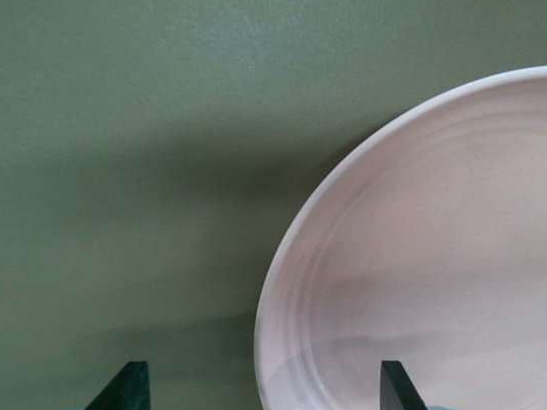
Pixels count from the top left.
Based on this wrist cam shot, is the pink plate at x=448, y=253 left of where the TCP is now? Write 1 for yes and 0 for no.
0
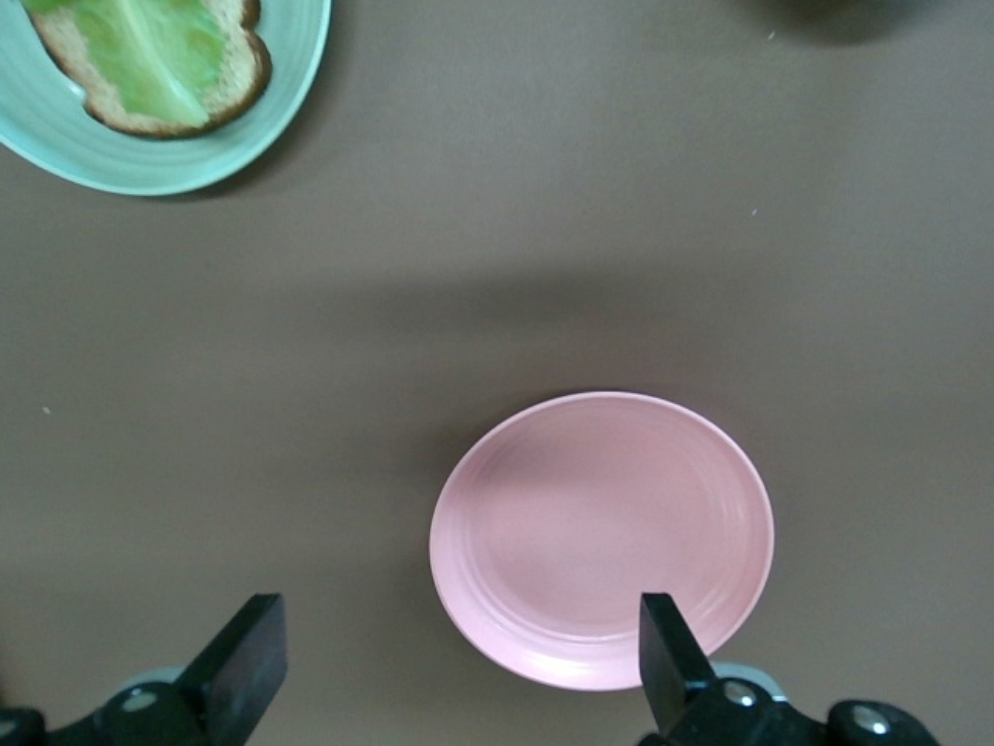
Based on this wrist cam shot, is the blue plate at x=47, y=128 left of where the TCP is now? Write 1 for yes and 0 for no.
1
